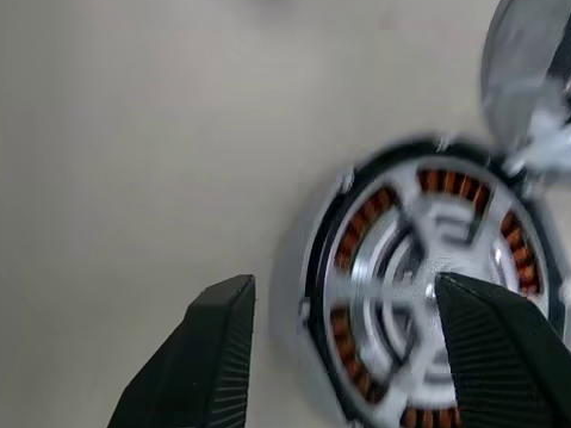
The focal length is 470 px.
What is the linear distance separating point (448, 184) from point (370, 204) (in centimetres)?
2.7

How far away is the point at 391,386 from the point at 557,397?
69 millimetres

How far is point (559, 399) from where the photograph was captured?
0.06m

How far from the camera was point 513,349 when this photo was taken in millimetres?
67

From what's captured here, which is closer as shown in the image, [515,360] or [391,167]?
[515,360]

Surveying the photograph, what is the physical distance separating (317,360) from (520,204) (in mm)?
83

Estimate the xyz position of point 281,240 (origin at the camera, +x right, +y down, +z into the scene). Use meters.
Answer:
(-0.001, 0.008, 0.141)

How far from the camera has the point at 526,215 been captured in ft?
0.49

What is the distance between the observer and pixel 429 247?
0.14m

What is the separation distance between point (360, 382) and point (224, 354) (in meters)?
0.07

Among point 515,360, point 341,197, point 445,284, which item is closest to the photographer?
point 515,360

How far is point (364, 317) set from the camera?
0.425 feet

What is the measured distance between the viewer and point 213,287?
0.09 m

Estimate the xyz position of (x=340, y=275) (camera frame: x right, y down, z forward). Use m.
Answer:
(0.015, 0.018, 0.132)

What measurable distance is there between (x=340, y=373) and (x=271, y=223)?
0.157ft

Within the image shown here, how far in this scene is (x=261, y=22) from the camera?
0.16 m

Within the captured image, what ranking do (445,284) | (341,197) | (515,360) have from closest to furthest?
(515,360) < (445,284) < (341,197)

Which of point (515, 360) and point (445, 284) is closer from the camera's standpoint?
point (515, 360)

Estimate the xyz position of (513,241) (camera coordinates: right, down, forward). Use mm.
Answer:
(73, 9, 149)

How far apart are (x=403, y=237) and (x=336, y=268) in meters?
0.02

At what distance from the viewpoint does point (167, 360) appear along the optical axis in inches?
2.65

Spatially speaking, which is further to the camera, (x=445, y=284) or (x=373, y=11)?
(x=373, y=11)

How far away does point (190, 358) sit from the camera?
67 mm
